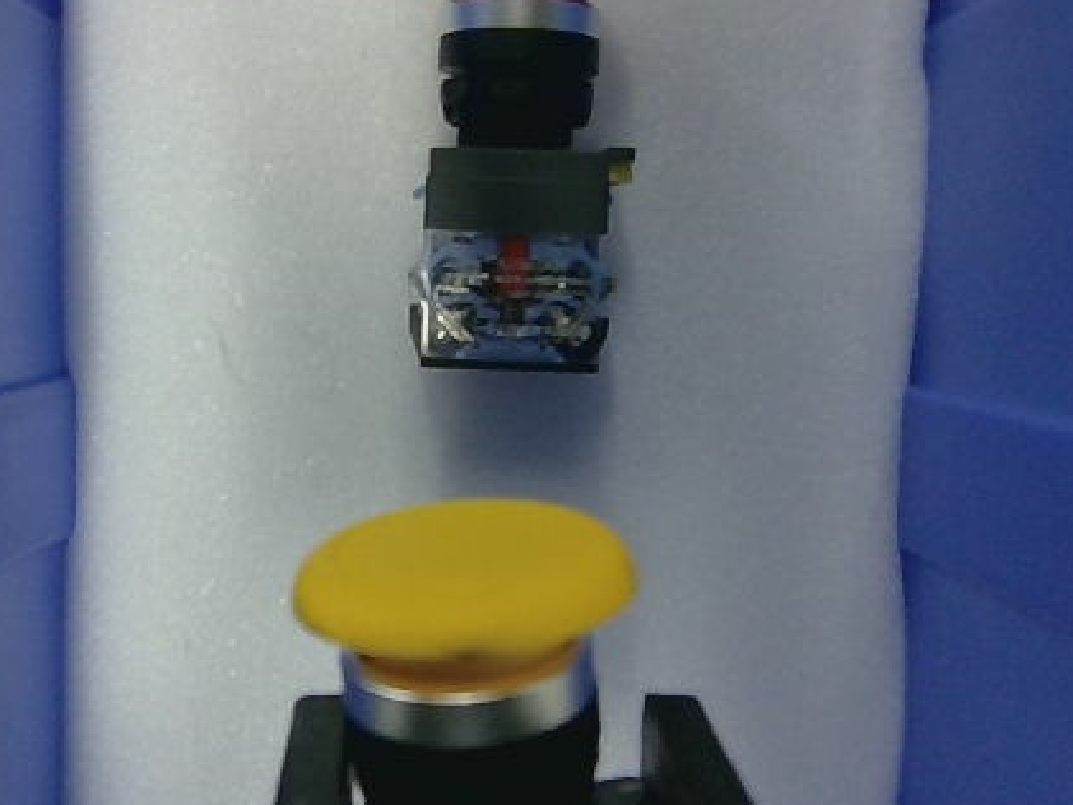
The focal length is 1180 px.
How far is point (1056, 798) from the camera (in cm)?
18.6
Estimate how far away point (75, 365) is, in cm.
23.5
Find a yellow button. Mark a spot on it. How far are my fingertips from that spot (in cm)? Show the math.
Where the fingertips would meet: pixel (513, 761), depth ≈ 16.0 cm
Yellow button: pixel (493, 582), depth ≈ 14.3 cm
Ahead = object depth - fingertip depth = 14.3 - 16.0 = -1.7 cm
Right of the fingertips ≈ -0.4 cm
Down from the fingertips ≈ -2.8 cm
Total distance = sqrt(ahead^2 + right^2 + down^2) = sqrt((-1.7)^2 + (-0.4)^2 + (-2.8)^2) = 3.3 cm
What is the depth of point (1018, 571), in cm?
19.6
